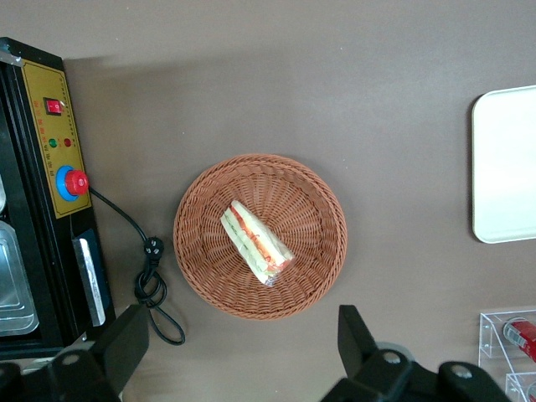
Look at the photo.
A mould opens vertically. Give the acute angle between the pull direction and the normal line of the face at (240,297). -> Around 52°
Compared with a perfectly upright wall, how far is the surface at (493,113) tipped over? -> Around 88°
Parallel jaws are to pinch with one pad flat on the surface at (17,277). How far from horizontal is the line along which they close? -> Around 84°
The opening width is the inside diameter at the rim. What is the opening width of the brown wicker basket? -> Around 27.4 centimeters
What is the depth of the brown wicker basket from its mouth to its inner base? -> Around 4.3 centimeters
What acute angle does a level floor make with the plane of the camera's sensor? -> Around 11°
